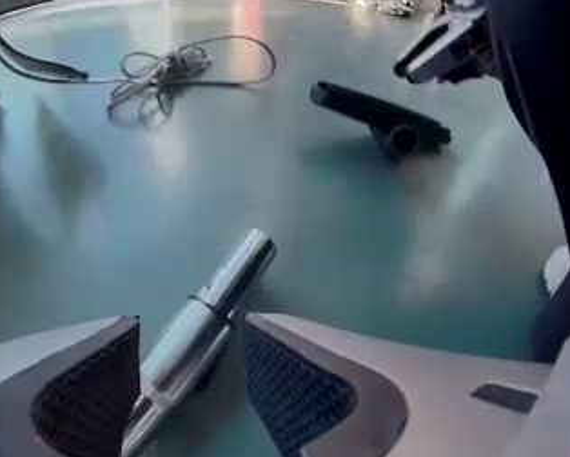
Do you think the spot at column 412, row 82 or the spot at column 249, row 254 is closer to the camera? spot at column 249, row 254
Do you think the spot at column 53, row 71 or the spot at column 189, row 42 is closer to the camera? spot at column 53, row 71
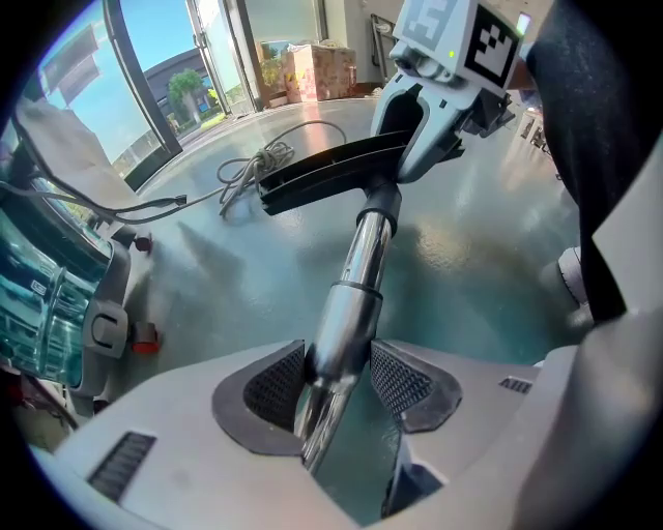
Do you think the spot at column 298, row 333 or the spot at column 402, row 268 is closer to the camera? spot at column 298, row 333
Do you think the spot at column 380, row 174 or the spot at column 427, row 205 is closer to the camera? spot at column 380, row 174
